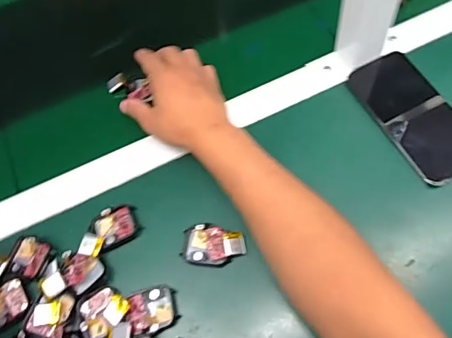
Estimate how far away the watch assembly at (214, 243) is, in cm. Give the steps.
Edges: (183, 247), (246, 247)
Physical size: about 6.1 cm
Size in pixels = 246 - 183 = 63 px
Focal length: about 440 px
Depth = focal length * physical size / size in pixels = 440 * 6.1 / 63 = 42.6 cm
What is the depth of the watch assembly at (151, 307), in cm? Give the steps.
Edges: (125, 316), (177, 316)
Physical size: about 4.8 cm
Size in pixels = 177 - 125 = 52 px
Depth = focal length * physical size / size in pixels = 440 * 4.8 / 52 = 40.6 cm
